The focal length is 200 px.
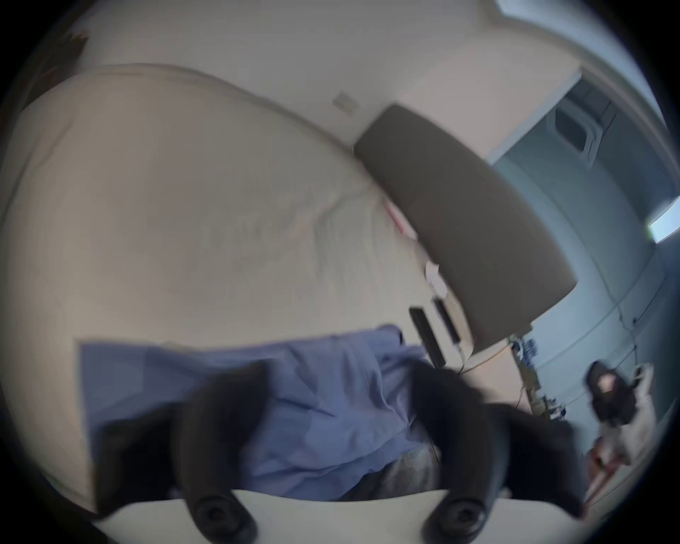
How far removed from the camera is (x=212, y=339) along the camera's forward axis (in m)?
0.155

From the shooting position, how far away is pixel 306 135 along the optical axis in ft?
2.536

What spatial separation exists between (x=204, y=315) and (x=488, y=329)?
0.858 metres

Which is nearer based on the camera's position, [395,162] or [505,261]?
[505,261]

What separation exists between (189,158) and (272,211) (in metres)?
0.183

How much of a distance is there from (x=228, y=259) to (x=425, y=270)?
0.629m

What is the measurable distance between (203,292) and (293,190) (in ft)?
1.006

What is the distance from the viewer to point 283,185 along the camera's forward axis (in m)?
0.388

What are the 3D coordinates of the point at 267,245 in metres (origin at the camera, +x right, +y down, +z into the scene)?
(-0.102, -0.037, 0.266)

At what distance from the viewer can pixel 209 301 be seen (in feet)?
0.563

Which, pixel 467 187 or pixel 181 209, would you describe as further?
pixel 467 187

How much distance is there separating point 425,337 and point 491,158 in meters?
0.959

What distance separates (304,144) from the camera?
2.170 feet

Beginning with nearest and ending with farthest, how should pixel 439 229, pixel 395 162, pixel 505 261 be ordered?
pixel 505 261
pixel 439 229
pixel 395 162

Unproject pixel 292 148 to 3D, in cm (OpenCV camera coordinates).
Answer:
(-15.3, -39.6, 55.3)

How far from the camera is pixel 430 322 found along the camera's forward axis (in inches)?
19.13

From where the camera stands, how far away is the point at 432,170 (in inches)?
33.29

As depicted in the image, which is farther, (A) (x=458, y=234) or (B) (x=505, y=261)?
(A) (x=458, y=234)

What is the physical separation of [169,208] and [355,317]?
0.306 meters

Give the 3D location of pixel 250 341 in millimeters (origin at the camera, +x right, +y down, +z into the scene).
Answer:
(-89, 68, 180)

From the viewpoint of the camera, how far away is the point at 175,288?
5.96 inches

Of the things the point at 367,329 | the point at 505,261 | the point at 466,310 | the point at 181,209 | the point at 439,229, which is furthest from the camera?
the point at 439,229

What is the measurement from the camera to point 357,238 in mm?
467
